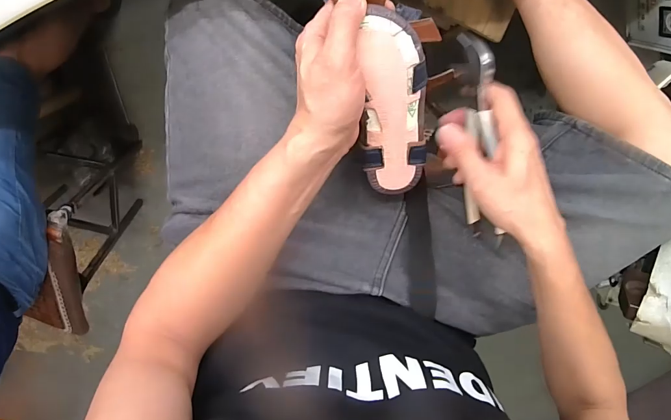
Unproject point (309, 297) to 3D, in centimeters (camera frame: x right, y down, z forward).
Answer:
(-2.4, 8.0, 35.9)

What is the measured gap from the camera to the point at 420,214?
1.313 feet

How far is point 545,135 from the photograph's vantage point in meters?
0.38

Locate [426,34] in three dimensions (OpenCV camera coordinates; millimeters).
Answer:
(72, -137, 287)

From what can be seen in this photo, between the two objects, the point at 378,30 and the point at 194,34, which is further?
the point at 194,34

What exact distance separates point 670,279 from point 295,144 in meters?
0.42

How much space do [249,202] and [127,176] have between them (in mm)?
1002

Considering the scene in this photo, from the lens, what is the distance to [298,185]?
0.988 feet

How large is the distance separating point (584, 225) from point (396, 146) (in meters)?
0.21

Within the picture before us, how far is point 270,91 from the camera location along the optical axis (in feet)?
1.25

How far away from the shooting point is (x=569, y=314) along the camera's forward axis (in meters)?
0.30

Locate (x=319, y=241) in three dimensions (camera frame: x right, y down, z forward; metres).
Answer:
(-0.015, 0.031, 0.390)

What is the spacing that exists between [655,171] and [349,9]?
1.058 feet

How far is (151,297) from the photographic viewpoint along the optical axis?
0.30 metres

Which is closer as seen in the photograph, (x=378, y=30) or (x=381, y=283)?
(x=378, y=30)

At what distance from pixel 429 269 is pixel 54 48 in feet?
2.75

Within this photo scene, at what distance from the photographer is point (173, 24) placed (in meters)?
0.37

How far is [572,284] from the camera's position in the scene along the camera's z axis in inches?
11.80

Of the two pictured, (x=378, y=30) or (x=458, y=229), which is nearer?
(x=378, y=30)

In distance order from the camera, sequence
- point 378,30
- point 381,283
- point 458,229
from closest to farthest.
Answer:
1. point 378,30
2. point 381,283
3. point 458,229

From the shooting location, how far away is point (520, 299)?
40.0cm

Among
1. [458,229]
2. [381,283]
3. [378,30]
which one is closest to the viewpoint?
[378,30]

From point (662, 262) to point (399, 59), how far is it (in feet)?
1.22
